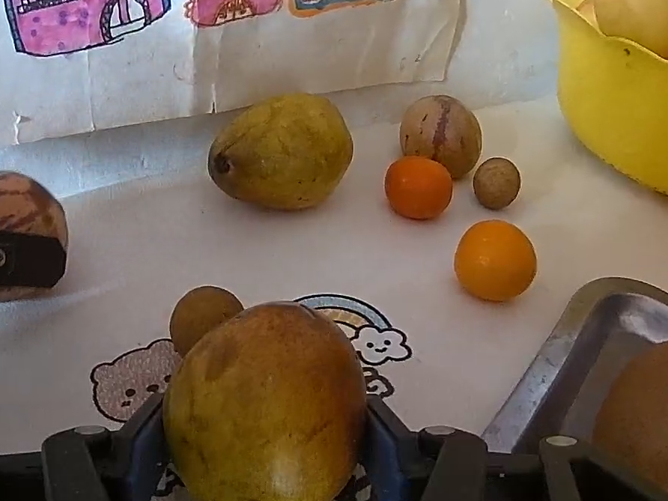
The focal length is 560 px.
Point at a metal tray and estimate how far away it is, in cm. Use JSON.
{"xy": [582, 348], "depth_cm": 19.3}
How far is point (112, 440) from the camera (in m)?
0.10
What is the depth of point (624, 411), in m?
0.14
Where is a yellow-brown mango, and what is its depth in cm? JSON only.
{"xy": [265, 423], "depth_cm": 11.0}
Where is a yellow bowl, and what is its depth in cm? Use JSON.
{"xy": [657, 138], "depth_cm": 26.8}
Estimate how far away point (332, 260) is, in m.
0.24
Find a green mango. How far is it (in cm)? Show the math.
Location: (282, 161)
Edge pixels: (209, 152), (353, 152)
Apparent span = 353 − 209 = 144 px
Physical span ≈ 6.8 cm
Depth = focal length × physical span ÷ apparent span = 560 × 6.8 ÷ 144 = 26.4 cm
